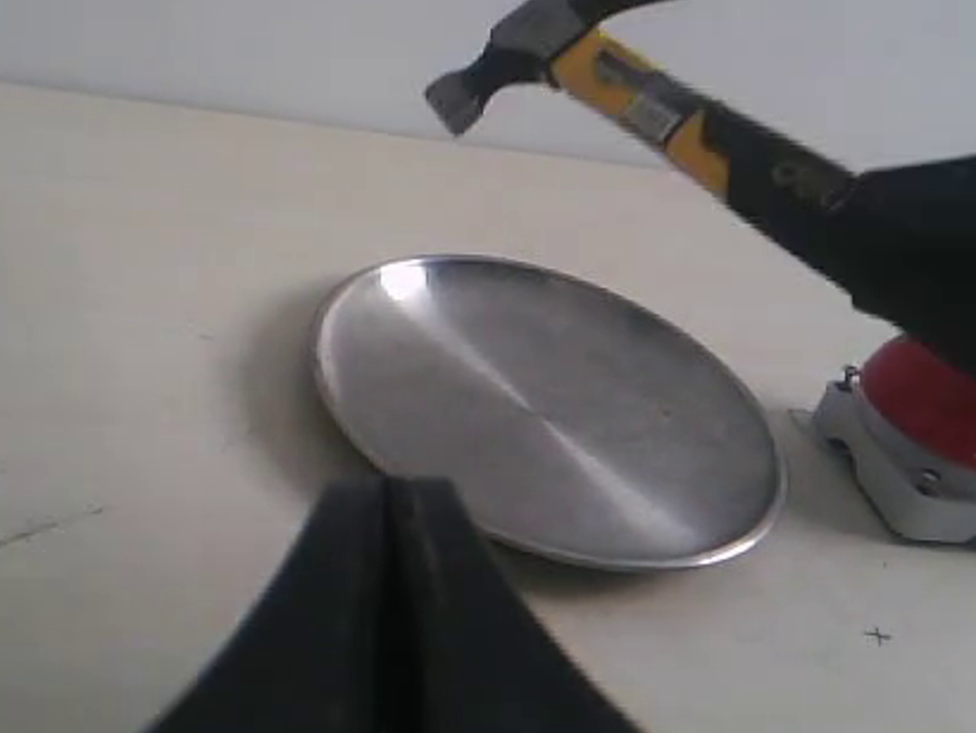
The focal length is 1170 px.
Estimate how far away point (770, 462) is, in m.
0.486
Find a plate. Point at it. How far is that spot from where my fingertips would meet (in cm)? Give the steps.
Where the fingertips would meet: pixel (400, 564), depth ≈ 12.0 cm
Plate: pixel (596, 441), depth ≈ 48.7 cm
Ahead = object depth − fingertip depth = 48.7 − 12.0 = 36.7 cm
Right of the fingertips ≈ 8.7 cm
Down from the fingertips ≈ 4.7 cm
Total distance = √(ahead² + right² + down²) = √(36.7² + 8.7² + 4.7²) = 38.0 cm
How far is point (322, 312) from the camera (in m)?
0.493
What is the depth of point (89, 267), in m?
0.521
